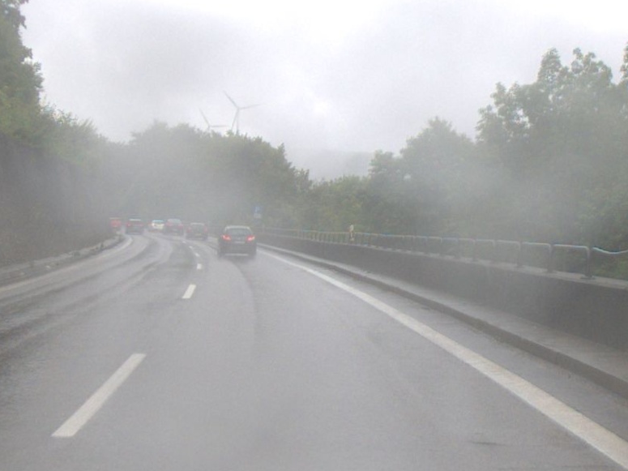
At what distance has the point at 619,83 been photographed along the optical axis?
5877cm

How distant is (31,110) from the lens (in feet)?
175

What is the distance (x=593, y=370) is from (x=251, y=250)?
4984 centimetres

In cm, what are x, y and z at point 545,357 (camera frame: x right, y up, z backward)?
(272, -136, -1529)

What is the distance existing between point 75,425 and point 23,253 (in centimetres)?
3197

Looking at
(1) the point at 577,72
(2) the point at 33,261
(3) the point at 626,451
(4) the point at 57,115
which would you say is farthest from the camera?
(1) the point at 577,72

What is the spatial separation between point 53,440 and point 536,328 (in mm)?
10019

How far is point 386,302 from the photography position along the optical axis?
1038 inches

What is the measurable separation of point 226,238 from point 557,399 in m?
51.4

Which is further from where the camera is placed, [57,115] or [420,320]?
[57,115]

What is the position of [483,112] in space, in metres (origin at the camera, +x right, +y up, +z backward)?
(8.36, 5.79, -64.28)

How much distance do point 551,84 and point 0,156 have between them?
28.7 metres

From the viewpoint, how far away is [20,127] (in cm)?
5030

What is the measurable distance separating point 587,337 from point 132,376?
19.7 ft

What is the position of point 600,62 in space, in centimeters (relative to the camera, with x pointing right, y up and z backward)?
(1416, 811, -6413)

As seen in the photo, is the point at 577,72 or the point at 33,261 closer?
the point at 33,261

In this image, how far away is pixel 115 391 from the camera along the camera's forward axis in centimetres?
1202

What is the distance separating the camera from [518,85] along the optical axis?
61892 millimetres

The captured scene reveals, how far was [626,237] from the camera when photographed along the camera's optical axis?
146 feet

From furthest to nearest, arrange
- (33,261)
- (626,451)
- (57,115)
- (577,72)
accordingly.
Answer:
(577,72)
(57,115)
(33,261)
(626,451)

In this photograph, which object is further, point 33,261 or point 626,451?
point 33,261

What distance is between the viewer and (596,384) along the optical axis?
1286cm

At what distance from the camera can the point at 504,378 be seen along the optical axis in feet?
44.4
